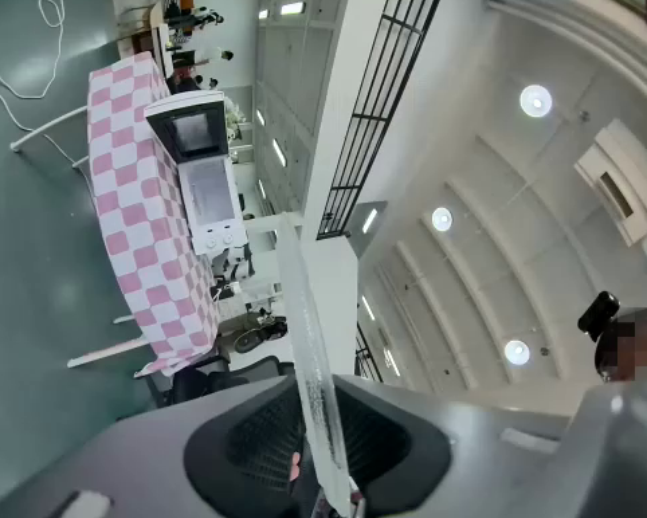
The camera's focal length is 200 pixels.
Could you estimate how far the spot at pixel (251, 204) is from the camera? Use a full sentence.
From the lens, the spot at pixel (251, 204) is about 6.33 metres away.
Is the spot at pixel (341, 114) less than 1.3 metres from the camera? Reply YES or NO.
NO
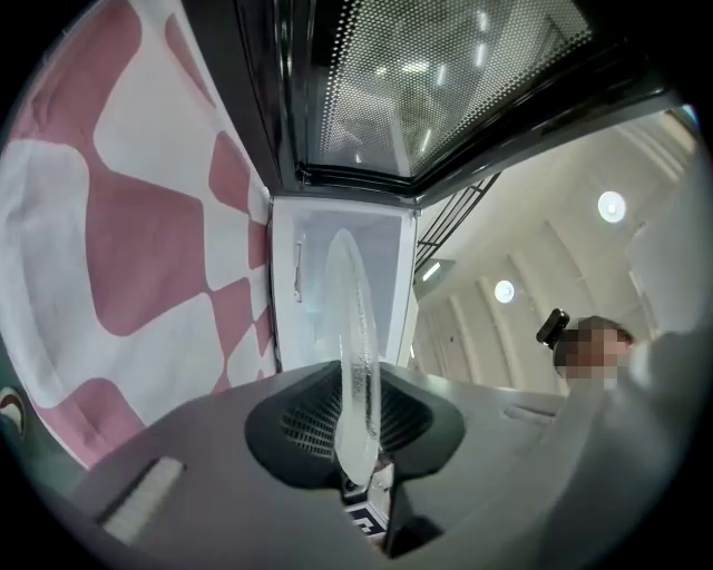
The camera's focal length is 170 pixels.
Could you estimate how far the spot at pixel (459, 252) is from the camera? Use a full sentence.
From the lens, the spot at pixel (459, 252) is about 3.88 metres away.
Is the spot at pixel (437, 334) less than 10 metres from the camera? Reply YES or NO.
YES
